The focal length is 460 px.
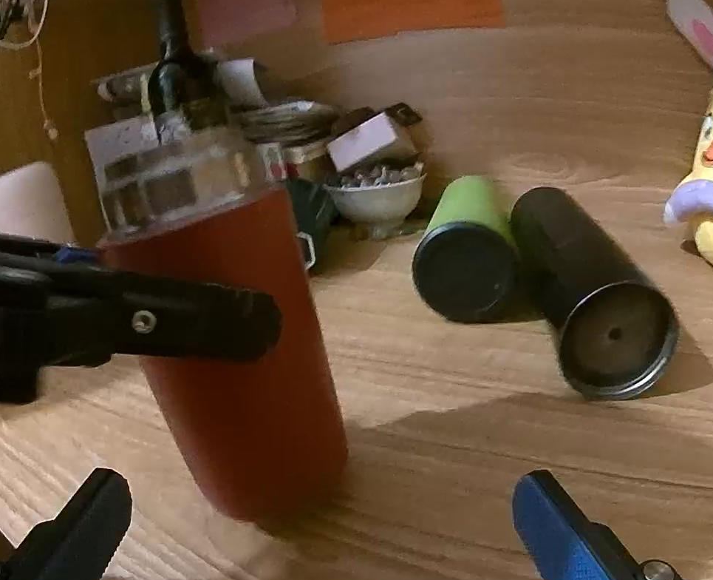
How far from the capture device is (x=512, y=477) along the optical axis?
16.6 cm

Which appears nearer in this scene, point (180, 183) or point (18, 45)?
point (180, 183)

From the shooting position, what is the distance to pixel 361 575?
13.3 cm

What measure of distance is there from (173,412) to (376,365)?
0.144 m

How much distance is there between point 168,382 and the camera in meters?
0.121

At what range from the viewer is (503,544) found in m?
0.137

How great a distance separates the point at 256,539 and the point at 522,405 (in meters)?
0.136

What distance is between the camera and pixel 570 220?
261 mm

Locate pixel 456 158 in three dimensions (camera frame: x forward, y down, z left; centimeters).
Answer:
(49.8, -15.1, -11.4)

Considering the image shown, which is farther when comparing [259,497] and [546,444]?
[546,444]

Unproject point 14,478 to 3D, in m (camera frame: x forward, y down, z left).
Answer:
(0.182, 0.098, 0.187)

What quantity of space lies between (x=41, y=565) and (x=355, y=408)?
172mm

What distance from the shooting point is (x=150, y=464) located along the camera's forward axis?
0.193 meters

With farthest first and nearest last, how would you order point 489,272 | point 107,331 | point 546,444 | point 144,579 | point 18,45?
1. point 18,45
2. point 489,272
3. point 546,444
4. point 144,579
5. point 107,331

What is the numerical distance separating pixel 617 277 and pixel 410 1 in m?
0.407

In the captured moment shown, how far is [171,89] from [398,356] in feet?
1.079

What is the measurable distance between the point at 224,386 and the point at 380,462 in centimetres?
9.2

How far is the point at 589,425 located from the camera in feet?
0.606

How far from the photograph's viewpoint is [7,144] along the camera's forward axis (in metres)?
0.380

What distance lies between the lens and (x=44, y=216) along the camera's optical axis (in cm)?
35.8

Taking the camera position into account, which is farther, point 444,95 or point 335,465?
point 444,95

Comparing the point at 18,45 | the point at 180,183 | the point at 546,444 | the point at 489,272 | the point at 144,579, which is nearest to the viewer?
the point at 180,183

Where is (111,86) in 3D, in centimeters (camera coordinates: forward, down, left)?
(45.8, -25.7, 28.7)
